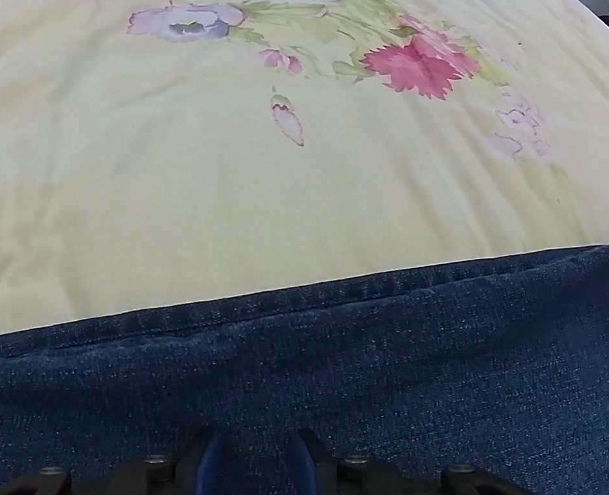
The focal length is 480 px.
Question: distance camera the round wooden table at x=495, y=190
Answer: I can't find the round wooden table in this picture.

